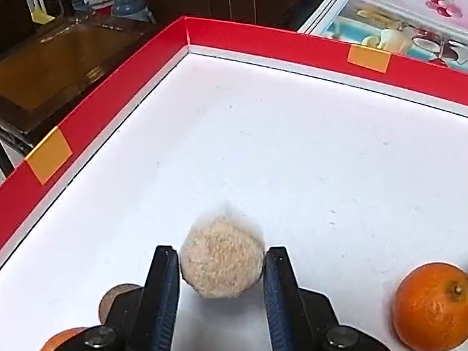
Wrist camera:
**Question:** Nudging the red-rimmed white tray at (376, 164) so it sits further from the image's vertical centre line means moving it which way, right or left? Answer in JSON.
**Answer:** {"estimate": "right"}

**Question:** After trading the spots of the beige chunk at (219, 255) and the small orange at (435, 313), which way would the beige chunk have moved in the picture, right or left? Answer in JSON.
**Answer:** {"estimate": "right"}

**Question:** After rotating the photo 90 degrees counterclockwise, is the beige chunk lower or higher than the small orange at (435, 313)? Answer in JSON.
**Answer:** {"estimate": "lower"}

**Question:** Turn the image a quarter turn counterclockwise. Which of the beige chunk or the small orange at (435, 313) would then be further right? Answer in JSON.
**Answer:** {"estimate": "the small orange"}

